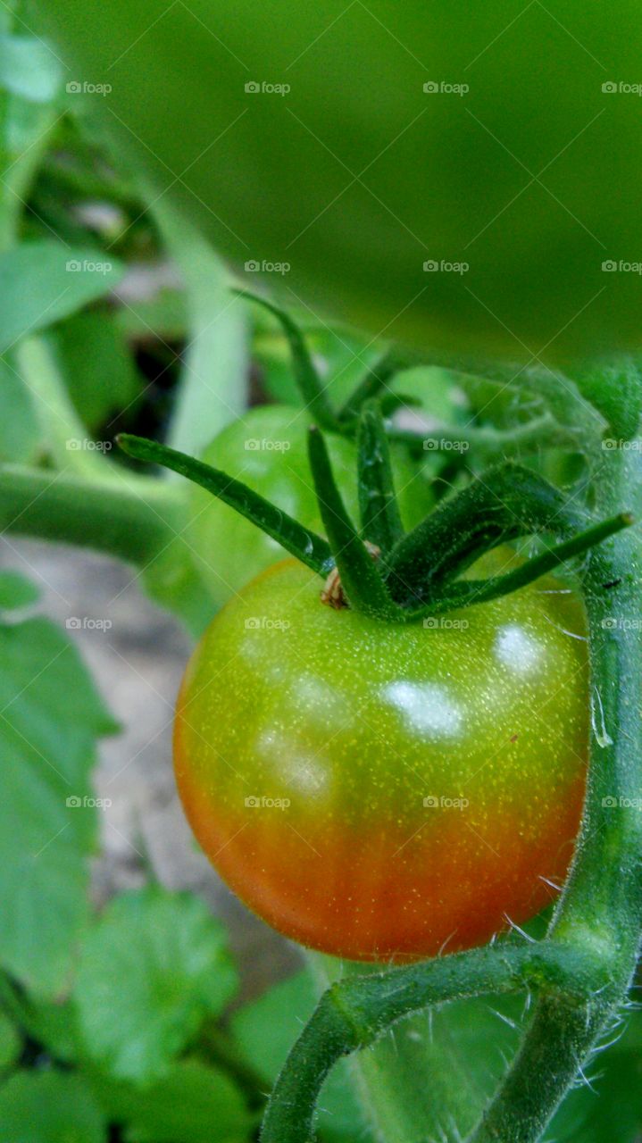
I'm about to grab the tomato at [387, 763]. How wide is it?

The tomato at [387, 763]: about 3.0 centimetres.

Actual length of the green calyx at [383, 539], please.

close to 3.7 centimetres

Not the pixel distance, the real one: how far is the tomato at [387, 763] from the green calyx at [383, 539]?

Approximately 2.1 centimetres.

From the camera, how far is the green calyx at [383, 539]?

It's about 13.2 centimetres away.

